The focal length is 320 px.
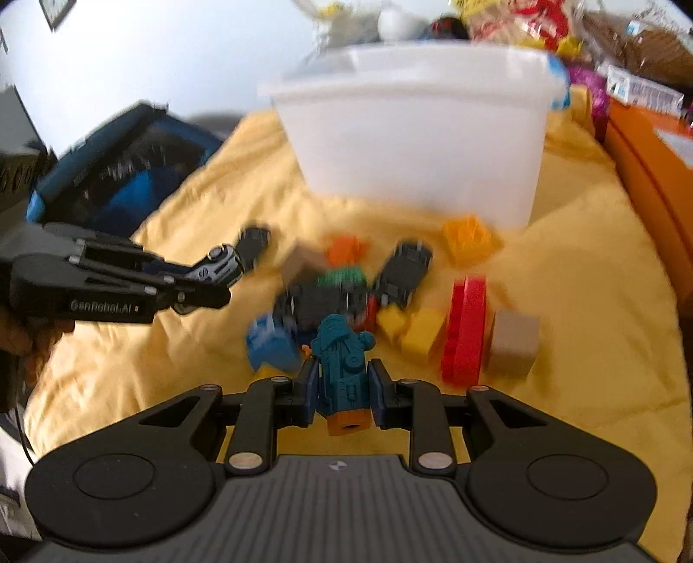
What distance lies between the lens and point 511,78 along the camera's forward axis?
252 millimetres

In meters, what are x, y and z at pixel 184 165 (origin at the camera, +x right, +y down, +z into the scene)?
(-0.491, -0.386, 0.848)

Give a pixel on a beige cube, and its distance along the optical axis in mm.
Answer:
(513, 342), 161 mm

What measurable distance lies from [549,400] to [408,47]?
1.215ft

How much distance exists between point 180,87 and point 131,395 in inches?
40.84

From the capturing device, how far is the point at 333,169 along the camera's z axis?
0.295 m

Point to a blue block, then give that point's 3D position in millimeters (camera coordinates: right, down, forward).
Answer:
(271,342), at (-48, 33, 206)

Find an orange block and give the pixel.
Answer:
(470, 238)

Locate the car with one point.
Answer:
[221, 266]

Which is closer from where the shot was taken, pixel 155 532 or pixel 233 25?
pixel 155 532

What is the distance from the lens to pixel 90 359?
25.7cm

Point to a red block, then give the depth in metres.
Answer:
(466, 329), 0.177 metres

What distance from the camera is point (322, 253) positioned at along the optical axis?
0.251m

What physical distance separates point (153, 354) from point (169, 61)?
1.021m

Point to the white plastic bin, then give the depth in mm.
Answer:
(416, 130), 218 mm

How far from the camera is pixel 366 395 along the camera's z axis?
11.9 centimetres

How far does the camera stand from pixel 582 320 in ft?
0.576

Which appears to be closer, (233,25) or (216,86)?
(233,25)

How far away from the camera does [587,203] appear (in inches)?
9.40

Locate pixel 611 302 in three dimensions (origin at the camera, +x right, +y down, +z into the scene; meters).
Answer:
(0.193, 0.008, 0.175)

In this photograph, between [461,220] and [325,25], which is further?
[325,25]

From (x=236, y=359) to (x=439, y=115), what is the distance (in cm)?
22.9

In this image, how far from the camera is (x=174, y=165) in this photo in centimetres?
86.4
